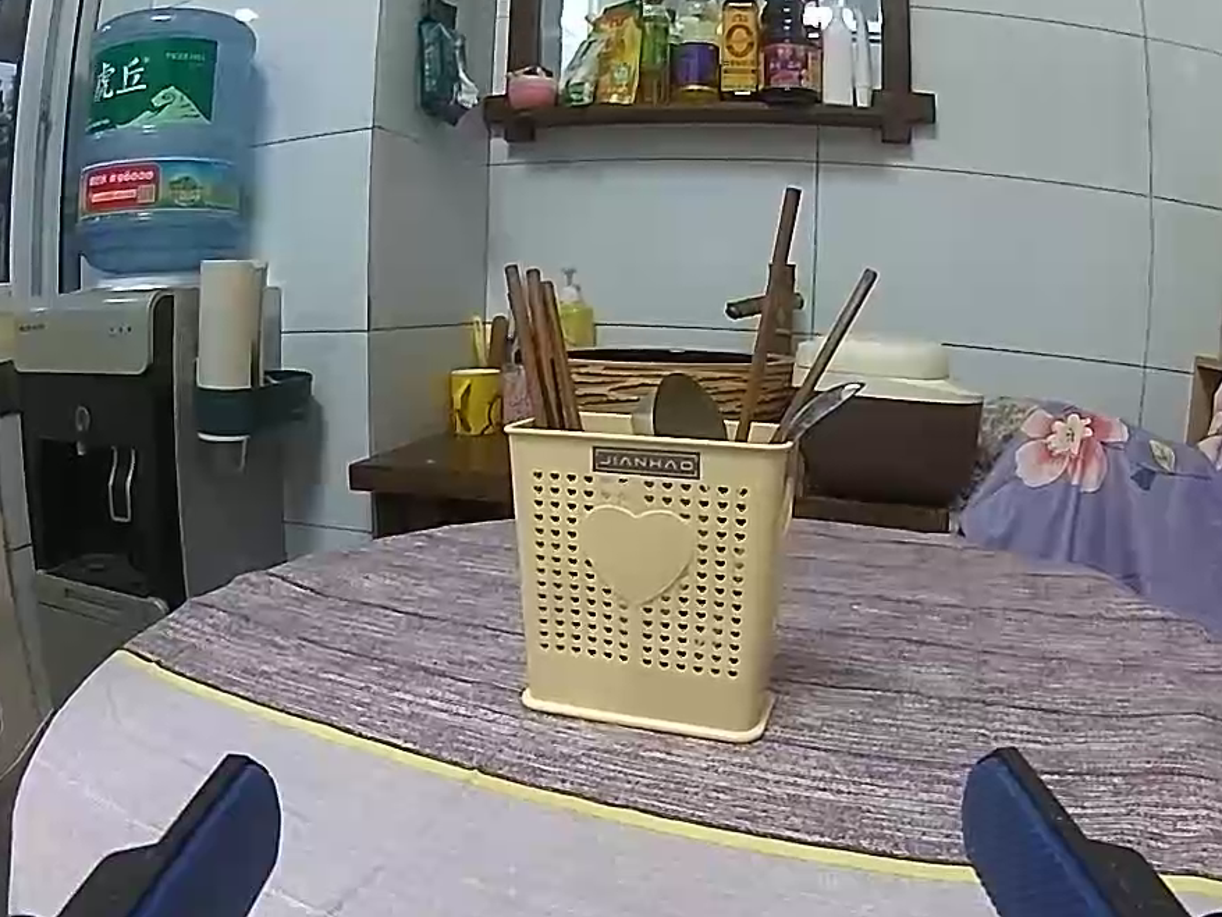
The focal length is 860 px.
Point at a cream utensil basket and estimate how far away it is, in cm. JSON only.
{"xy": [645, 537], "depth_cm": 41.7}
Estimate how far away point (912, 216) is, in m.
1.319
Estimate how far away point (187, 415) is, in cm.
102.5
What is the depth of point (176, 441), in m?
1.019
